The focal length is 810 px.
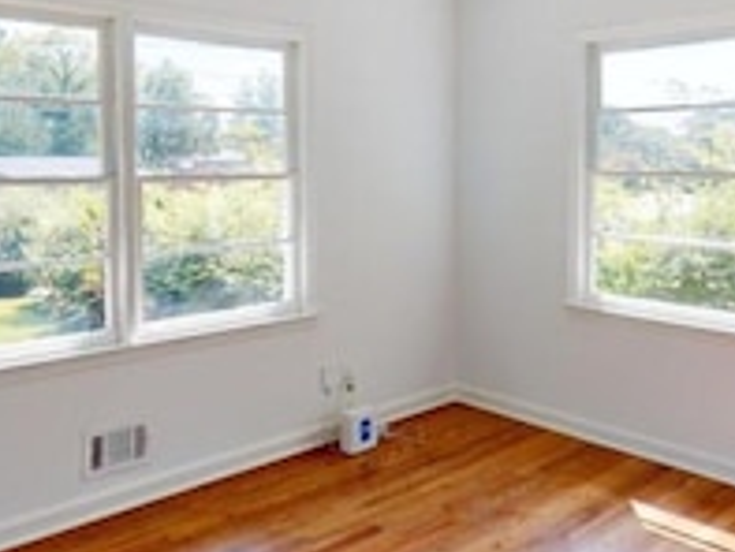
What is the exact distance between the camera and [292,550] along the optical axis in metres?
3.06

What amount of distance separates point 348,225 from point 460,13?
1.44m

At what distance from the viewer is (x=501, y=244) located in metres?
4.54

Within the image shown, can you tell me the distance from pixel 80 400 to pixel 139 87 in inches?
50.6

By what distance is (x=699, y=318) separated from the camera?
12.7 feet

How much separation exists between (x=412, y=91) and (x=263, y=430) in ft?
6.36

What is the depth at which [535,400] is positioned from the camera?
177 inches

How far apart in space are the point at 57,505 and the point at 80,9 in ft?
6.23

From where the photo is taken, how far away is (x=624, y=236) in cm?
412

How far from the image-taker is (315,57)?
385 centimetres

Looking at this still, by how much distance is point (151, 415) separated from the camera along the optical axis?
3.42 m

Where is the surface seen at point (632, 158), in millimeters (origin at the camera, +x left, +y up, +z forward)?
(-1284, 612, 4067)

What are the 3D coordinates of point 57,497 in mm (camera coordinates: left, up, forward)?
(1197, -820, 3148)

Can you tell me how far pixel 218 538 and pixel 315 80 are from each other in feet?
6.84

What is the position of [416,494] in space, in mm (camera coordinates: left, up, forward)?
(-179, -880, 3564)

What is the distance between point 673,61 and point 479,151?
1.13 meters

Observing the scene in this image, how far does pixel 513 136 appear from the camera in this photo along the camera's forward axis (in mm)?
4392

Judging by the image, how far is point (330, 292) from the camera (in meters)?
4.09
